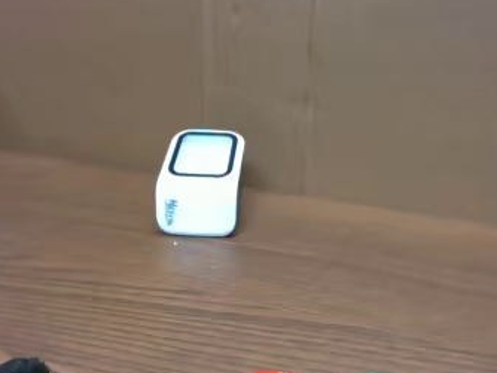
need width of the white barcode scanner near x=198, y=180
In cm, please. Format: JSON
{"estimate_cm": 9.0}
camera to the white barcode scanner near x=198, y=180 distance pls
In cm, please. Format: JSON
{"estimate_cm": 52.9}
